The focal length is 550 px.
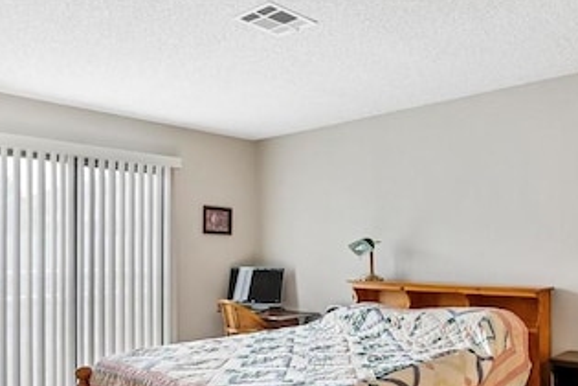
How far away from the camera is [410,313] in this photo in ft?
12.1

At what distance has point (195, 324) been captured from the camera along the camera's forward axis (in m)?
5.53

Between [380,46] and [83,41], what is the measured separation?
1673 mm

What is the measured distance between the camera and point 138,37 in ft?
11.0

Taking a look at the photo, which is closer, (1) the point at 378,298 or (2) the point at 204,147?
(1) the point at 378,298

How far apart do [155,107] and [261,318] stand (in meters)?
1.96

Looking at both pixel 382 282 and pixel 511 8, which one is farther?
pixel 382 282

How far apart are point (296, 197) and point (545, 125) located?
266cm

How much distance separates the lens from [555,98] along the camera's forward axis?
367 cm

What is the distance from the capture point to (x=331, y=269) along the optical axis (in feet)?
17.2

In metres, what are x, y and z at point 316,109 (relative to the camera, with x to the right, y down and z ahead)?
(0.26, -0.69, 4.79)

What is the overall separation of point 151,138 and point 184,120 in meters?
0.36

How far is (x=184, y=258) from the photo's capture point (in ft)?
18.1

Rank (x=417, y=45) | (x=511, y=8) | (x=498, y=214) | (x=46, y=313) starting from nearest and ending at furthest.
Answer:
1. (x=511, y=8)
2. (x=417, y=45)
3. (x=498, y=214)
4. (x=46, y=313)

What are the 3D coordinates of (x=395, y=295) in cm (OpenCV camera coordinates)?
(88, 84, 440)

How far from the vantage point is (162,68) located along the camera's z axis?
3868mm

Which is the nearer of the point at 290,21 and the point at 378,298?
the point at 290,21

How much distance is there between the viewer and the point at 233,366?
9.46 ft

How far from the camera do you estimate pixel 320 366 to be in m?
2.83

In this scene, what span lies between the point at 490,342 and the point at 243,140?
3.71 meters

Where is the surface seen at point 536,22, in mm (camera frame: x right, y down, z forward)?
(1315, -897, 2852)

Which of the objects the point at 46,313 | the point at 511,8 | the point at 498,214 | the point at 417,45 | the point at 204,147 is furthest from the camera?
the point at 204,147

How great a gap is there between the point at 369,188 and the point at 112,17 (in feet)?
8.44
